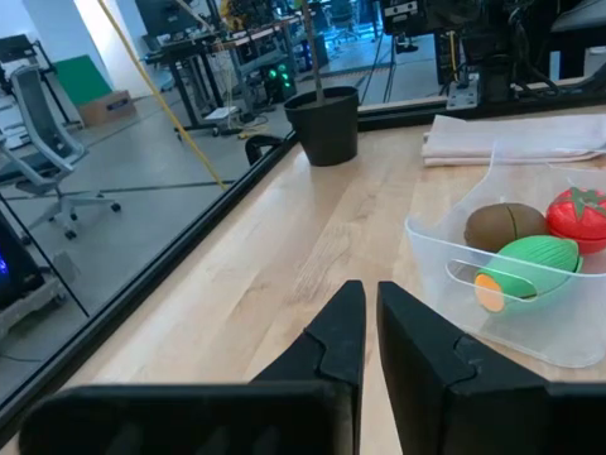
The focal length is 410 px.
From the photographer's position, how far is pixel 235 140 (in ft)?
13.21

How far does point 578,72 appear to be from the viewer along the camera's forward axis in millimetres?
935

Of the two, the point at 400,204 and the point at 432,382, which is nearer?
the point at 432,382

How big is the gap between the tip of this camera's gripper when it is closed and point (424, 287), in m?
0.25

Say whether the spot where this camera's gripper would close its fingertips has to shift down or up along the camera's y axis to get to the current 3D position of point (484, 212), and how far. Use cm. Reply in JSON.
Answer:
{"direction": "up", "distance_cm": 3.2}

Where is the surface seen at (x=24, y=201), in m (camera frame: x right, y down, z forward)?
(-2.361, -0.219, 3.650)

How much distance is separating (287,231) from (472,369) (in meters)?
0.43

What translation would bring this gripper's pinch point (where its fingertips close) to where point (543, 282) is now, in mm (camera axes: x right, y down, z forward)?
(124, 13, 123)

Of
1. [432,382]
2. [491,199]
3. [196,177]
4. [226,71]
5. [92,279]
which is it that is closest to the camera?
[432,382]

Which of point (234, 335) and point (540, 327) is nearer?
point (540, 327)

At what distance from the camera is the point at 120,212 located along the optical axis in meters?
3.08

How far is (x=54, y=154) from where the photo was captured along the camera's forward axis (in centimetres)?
279.4

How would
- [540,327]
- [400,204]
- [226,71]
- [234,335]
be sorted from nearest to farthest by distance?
[540,327] → [234,335] → [400,204] → [226,71]

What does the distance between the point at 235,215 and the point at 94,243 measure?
2.48m

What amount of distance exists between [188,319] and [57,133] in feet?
10.10

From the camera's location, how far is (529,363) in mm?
256

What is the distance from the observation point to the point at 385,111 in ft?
2.56

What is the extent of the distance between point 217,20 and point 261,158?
13.130 feet

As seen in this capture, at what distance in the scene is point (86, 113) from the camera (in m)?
5.81

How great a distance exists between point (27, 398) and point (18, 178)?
2962 mm

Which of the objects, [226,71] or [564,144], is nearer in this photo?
[564,144]

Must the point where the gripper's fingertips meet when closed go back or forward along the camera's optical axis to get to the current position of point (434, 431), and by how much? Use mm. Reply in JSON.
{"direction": "back", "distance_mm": 46}

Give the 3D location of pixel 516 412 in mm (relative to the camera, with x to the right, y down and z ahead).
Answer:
(22, 19, 39)

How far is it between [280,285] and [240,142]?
3687mm

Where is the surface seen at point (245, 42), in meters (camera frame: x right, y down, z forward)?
(-0.625, -2.040, 4.576)

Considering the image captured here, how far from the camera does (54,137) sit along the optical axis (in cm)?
290.9

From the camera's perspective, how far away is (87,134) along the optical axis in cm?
560.6
